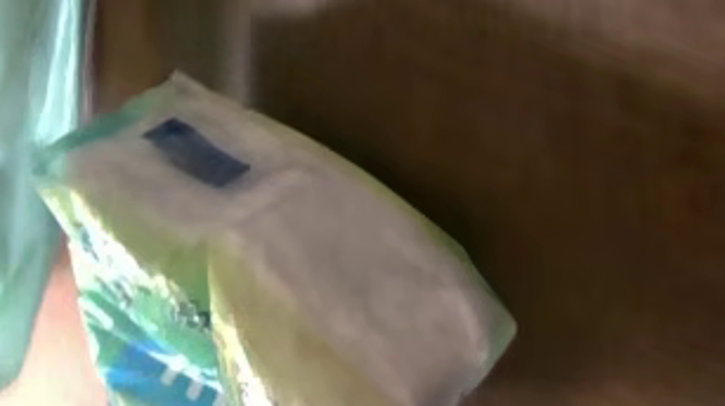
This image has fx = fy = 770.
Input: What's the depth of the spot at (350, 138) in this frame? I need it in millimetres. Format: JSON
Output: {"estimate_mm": 89}
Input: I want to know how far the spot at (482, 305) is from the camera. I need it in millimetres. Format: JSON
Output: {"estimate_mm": 77}
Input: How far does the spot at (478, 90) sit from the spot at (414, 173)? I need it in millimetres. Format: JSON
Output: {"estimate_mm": 14}
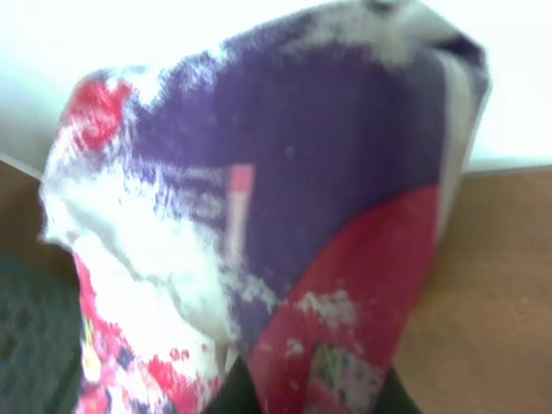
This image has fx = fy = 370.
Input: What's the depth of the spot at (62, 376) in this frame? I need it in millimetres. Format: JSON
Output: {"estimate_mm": 537}
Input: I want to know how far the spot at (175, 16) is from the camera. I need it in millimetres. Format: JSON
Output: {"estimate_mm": 308}
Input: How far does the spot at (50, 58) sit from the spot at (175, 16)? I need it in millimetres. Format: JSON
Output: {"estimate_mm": 205}
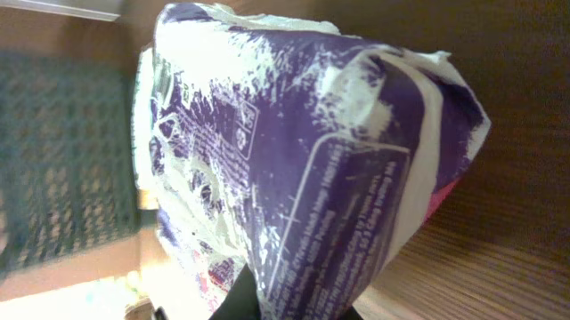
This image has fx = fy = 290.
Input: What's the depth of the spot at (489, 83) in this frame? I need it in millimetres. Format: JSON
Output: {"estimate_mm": 86}
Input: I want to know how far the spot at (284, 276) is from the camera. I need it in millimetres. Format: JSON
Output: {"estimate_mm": 64}
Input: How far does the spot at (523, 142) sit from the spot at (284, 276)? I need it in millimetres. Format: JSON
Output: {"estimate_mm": 76}
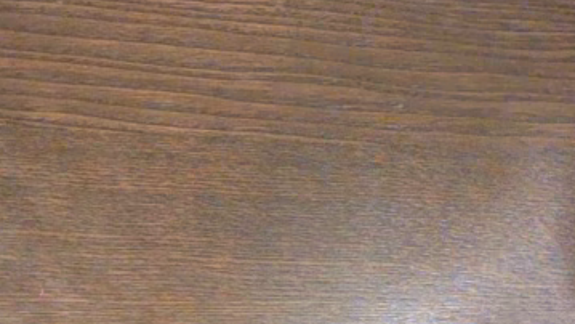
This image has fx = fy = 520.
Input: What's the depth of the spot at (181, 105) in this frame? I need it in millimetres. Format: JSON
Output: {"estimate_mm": 210}
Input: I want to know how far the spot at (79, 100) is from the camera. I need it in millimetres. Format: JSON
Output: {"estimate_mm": 203}
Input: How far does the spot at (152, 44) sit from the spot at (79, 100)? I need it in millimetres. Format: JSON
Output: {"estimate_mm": 37}
